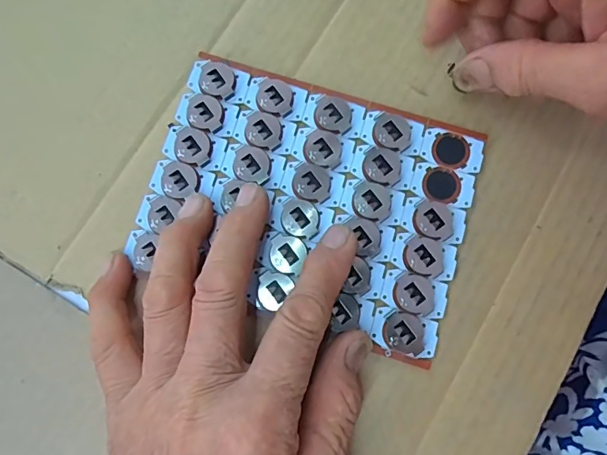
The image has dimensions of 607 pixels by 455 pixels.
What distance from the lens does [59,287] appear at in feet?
0.694

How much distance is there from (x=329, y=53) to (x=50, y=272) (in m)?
0.174

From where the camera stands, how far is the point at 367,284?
20.7 cm

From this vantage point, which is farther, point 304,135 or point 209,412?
point 304,135

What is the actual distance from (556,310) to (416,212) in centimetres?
7.9

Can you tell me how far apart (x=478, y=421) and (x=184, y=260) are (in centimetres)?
14.7

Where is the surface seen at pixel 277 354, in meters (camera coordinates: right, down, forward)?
(-0.009, 0.047, 0.165)

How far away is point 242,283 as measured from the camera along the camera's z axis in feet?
0.585

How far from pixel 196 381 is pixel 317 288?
0.057 m

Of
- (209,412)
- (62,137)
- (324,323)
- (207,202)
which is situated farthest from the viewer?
(62,137)

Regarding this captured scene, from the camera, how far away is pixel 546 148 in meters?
0.224

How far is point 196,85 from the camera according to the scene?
8.81 inches

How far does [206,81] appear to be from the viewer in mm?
222

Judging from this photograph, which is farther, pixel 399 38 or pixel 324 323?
pixel 399 38

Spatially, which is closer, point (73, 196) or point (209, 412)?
point (209, 412)

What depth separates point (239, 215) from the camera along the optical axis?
19.3 cm

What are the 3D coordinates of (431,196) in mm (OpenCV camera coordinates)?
(61, -15, 215)

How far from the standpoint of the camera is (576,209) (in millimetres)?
216

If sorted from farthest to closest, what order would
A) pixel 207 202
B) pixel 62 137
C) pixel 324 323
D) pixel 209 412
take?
pixel 62 137, pixel 207 202, pixel 324 323, pixel 209 412

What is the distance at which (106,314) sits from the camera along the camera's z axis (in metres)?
0.190

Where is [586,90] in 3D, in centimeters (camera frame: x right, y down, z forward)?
(10.7, -5.2, 16.9)

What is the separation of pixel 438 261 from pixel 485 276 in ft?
0.079
